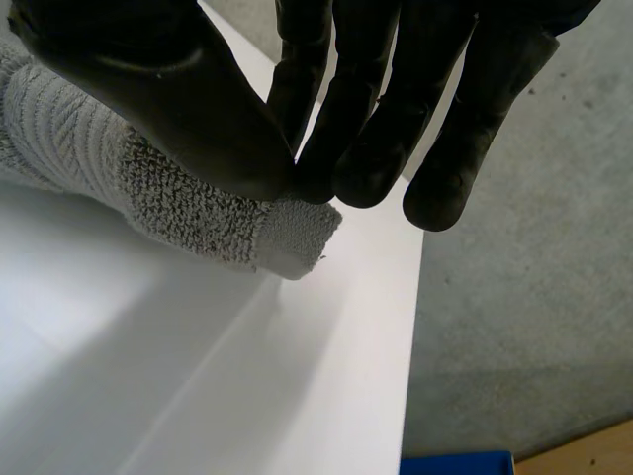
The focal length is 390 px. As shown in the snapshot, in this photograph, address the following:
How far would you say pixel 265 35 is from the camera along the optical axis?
605 millimetres

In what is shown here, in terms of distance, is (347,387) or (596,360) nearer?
(347,387)

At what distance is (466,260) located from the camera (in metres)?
0.67

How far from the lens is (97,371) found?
17.1cm

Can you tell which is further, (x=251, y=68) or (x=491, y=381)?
(x=491, y=381)

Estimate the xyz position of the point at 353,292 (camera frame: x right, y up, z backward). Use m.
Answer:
(0.033, -0.048, -0.320)

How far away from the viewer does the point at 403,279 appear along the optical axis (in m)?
0.39

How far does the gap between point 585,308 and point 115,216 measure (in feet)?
2.37

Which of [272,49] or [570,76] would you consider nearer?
[570,76]

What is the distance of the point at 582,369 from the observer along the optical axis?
697 millimetres

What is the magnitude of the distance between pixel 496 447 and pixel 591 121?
69.5 centimetres

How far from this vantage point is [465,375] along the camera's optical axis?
30.69 inches

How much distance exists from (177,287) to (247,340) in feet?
0.17

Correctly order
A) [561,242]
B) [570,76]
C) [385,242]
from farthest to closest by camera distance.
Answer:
1. [561,242]
2. [570,76]
3. [385,242]

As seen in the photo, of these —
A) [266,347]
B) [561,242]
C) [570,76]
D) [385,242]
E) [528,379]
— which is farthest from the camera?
[528,379]

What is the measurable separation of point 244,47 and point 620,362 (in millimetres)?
817

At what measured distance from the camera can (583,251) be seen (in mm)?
608

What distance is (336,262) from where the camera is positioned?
0.33 m

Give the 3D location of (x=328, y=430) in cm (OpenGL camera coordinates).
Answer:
(0.9, -11.8, -23.3)

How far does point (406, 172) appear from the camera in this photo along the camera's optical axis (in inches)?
24.82

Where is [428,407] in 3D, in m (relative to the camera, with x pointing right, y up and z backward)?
(0.253, -0.378, -0.847)

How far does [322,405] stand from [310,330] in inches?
1.88

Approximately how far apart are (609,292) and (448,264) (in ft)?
0.83
